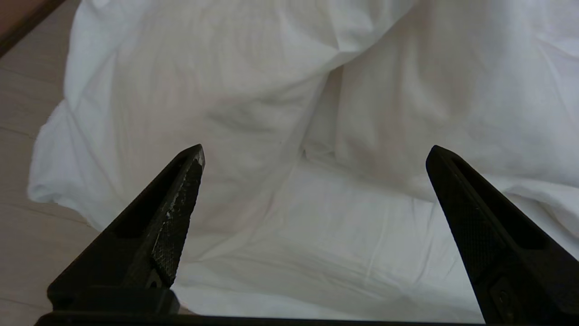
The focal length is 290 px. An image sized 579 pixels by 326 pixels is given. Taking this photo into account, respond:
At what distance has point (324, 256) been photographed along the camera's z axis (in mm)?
294

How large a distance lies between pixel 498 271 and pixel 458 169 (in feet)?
0.126

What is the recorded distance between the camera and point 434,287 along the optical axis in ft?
0.980

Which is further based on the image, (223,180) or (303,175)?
(303,175)

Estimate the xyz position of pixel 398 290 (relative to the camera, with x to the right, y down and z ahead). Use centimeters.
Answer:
(11.2, 12.8, 30.4)

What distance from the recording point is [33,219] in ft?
2.502

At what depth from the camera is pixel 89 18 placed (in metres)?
0.246

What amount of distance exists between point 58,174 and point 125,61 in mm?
101

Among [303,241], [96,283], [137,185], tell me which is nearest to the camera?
[96,283]

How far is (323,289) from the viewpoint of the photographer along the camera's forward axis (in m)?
0.337

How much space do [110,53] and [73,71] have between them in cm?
3.0

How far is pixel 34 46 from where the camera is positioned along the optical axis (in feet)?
3.307

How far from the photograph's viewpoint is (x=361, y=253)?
29.4cm

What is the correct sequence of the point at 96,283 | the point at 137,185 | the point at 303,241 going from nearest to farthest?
the point at 96,283, the point at 137,185, the point at 303,241

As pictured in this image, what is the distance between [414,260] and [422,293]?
38mm

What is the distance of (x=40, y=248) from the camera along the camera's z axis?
2.410 ft

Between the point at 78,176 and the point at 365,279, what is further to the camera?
the point at 365,279

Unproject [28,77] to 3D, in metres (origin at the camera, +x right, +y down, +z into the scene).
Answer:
(-0.851, -0.289, 0.954)

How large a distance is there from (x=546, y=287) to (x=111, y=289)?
3.68 inches

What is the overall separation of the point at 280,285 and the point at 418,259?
160 millimetres

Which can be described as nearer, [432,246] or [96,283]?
[96,283]

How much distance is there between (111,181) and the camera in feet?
0.672

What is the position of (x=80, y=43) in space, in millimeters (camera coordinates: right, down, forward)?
(-168, -99, 236)
